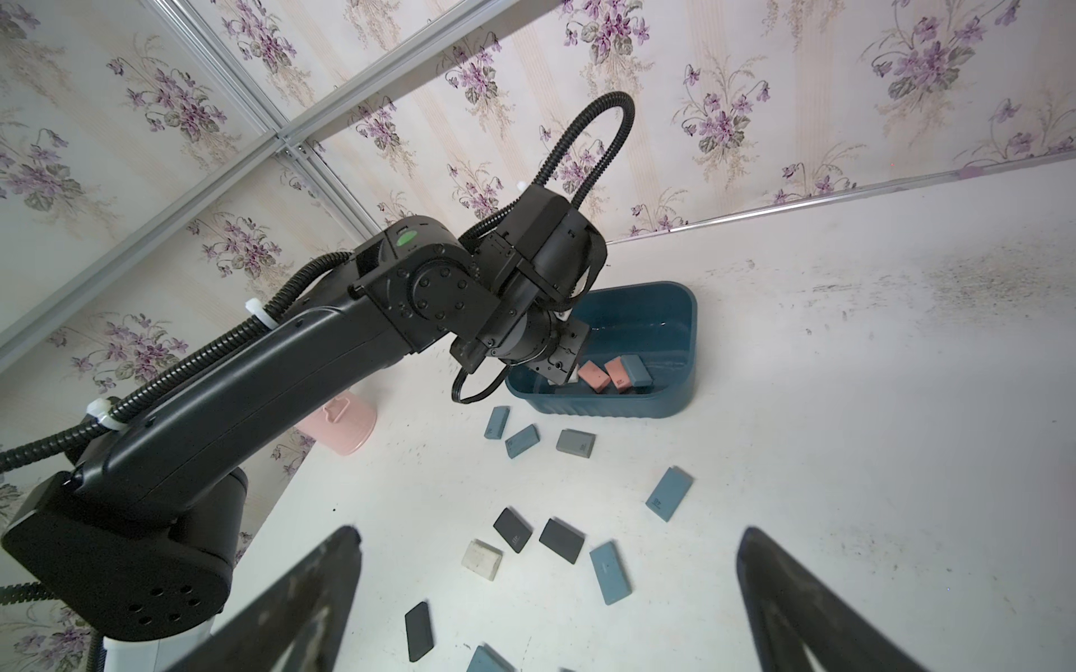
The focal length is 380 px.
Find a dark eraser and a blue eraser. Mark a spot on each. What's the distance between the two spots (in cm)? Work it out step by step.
Dark eraser: at (420, 633), depth: about 40.6 cm
Blue eraser: at (674, 484), depth: about 38.4 cm
Gap across the image: about 31.0 cm
Depth gap = 40.6 - 38.4 = 2.2 cm
Total distance = sqrt(gap across the image^2 + depth gap^2) = sqrt(31.0^2 + 2.2^2) = 31.1 cm
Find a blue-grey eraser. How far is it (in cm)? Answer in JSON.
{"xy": [499, 418], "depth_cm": 54.5}
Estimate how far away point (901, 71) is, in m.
0.448
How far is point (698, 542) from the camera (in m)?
0.350
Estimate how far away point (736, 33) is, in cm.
47.1
